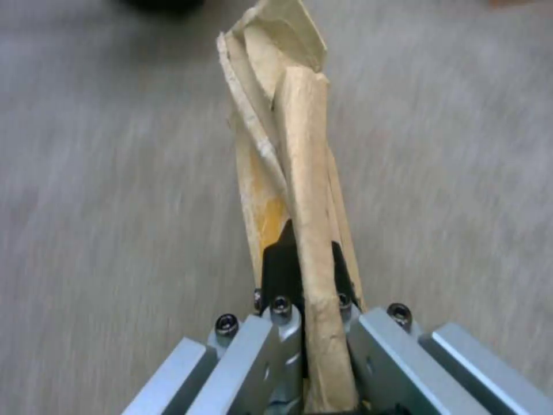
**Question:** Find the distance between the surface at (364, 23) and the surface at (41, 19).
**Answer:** 0.391 m.

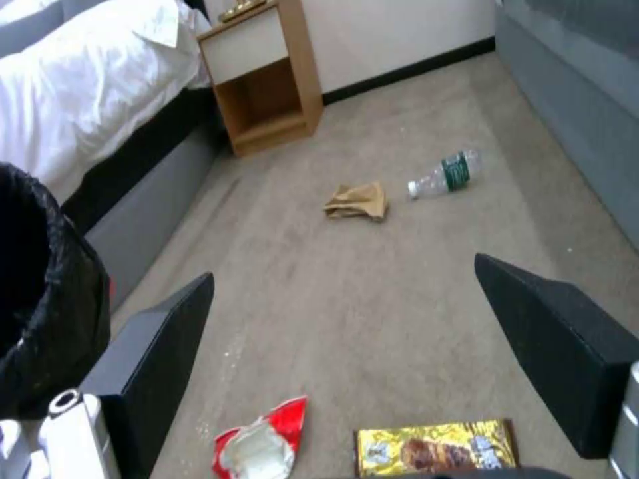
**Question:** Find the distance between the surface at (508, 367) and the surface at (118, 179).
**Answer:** 1.119 m.

